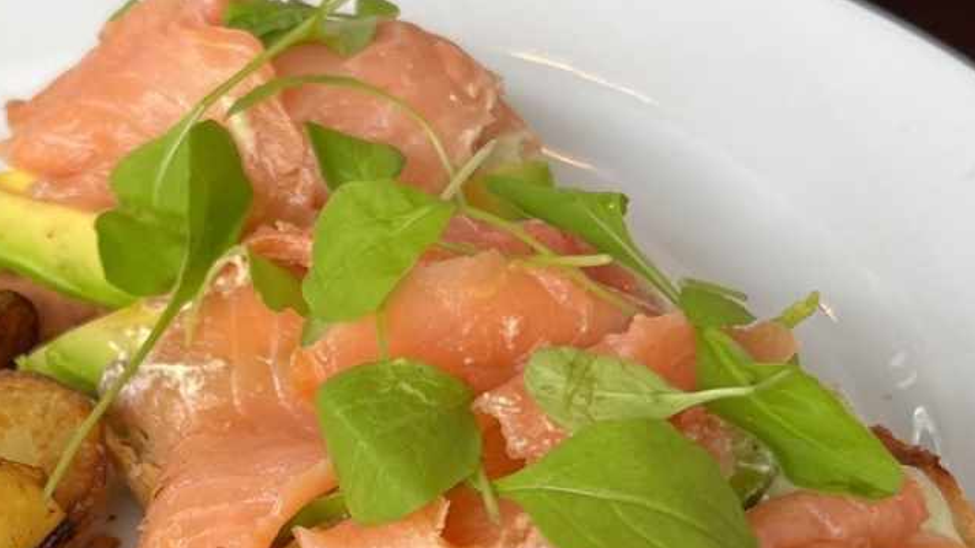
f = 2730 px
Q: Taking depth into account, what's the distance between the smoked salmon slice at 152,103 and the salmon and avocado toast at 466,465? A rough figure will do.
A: about 134 millimetres
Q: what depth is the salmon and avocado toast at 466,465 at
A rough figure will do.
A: about 421 millimetres
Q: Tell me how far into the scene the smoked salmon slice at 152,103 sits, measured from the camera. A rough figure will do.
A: about 521 millimetres
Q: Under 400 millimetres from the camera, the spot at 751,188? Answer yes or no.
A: no
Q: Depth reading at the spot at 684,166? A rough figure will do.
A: about 563 millimetres
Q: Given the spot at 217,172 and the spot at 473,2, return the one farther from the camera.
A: the spot at 473,2
